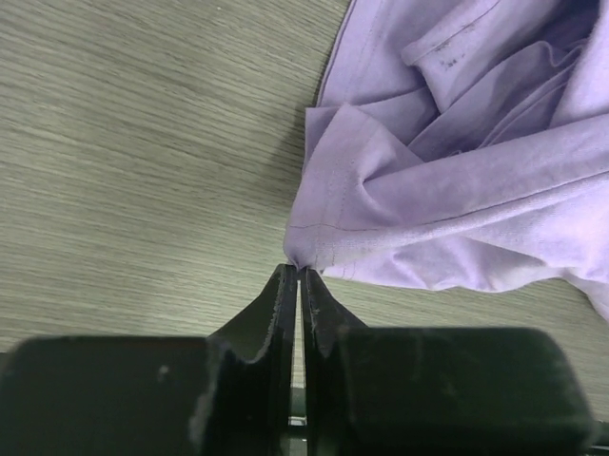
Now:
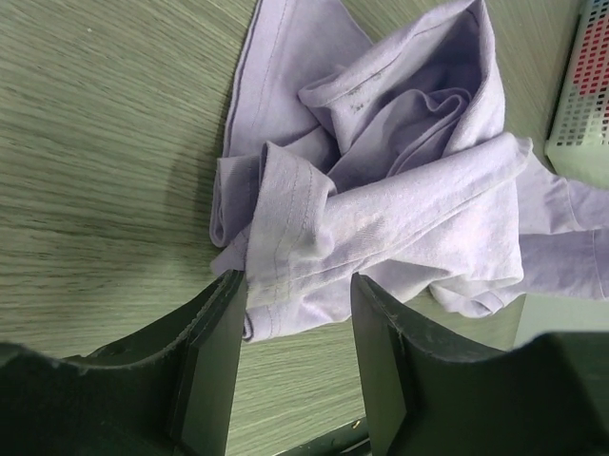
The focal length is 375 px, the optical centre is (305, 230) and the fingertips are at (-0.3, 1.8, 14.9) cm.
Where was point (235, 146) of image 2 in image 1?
[328, 100]
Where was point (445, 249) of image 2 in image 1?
[540, 236]
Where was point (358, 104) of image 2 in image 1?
[449, 60]
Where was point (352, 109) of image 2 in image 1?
[443, 66]
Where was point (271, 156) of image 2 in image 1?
[338, 114]
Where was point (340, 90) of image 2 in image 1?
[426, 47]
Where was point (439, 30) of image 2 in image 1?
out of view
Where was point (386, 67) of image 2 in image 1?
[482, 17]
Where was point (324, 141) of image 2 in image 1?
[430, 99]
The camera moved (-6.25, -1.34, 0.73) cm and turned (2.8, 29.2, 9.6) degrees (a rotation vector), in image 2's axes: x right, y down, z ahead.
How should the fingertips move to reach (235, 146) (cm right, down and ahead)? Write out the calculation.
Same point in image 1: (328, 100)
Lens distortion: small
Without the rotation = (328, 100) rotated by (-2.8, -29.2, -9.6) degrees = (102, 121)
Disparity in x = 102 − 235 = -133 px
Pixels from centre = 102 − 305 = -203 px
Depth = (focal length × move right − pixels from centre × move ahead) / disparity = (375 × (-6.25) − (-203) × 0.73) / (-133) = (-2343.75 − (-148.19)) / (-133) = -2195.56 / (-133) = 16.5 cm
Right of the camera = (x − centre x) × depth / focal length = (235 − 305) × 16.5 / 375 = -3.1 cm
Down from the camera = (y − centre y) × depth / focal length = (146 − 230) × 16.5 / 375 = -3.7 cm
From the fingertips = (right, down, depth) − fingertips = (-3.1, -3.7, 16.5) − (-0.3, 1.8, 14.9) = (-2.8, -5.5, 1.6) cm
Between the fingers? no
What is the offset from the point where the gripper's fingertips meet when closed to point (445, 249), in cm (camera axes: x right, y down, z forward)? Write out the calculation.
Same point in image 1: (540, 236)
Lens distortion: small
Without the rotation = (540, 236) rotated by (-2.8, -29.2, -9.6) degrees = (324, 234)
Disparity in x = 324 − 445 = -121 px
Pixels from centre = 324 − 305 = 19 px
Depth = (focal length × move right − pixels from centre × move ahead) / disparity = (375 × (-6.25) − 19 × 0.73) / (-121) = (-2343.75 − 13.87) / (-121) = -2357.62 / (-121) = 19.5 cm
Right of the camera = (x − centre x) × depth / focal length = (445 − 305) × 19.5 / 375 = 7.3 cm
Down from the camera = (y − centre y) × depth / focal length = (249 − 230) × 19.5 / 375 = 1.0 cm
From the fingertips = (right, down, depth) − fingertips = (7.3, 1.0, 19.5) − (-0.3, 1.8, 14.9) = (7.6, -0.8, 4.6) cm
Between the fingers? no
